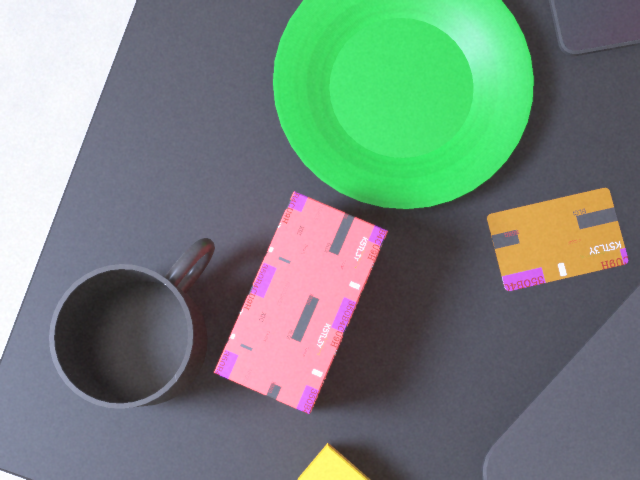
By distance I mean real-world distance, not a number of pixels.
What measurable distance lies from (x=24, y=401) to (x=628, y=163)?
17.28 inches

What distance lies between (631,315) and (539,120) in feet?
0.480

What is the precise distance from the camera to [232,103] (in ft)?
2.433

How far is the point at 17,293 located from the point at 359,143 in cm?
74.6

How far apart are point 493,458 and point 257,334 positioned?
0.595ft

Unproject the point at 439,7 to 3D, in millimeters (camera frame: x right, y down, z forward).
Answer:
(83, -161, 740)

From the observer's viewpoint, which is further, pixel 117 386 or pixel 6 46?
pixel 6 46

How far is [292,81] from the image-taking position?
0.727 metres

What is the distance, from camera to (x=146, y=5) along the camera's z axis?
2.465 feet

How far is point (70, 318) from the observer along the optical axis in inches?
26.54

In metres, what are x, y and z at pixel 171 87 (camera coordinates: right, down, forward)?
(-0.103, -0.106, 0.743)

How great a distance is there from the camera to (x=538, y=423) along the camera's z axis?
70.1 cm

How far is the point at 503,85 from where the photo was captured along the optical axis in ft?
2.392

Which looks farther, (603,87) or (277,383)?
(603,87)

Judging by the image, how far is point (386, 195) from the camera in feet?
2.343

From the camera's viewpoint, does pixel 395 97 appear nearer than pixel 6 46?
Yes

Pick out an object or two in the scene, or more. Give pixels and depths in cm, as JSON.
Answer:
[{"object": "mug", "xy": [132, 332], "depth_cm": 71.6}, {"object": "card", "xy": [557, 239], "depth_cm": 72.7}]

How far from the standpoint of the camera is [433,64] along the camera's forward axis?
740 millimetres
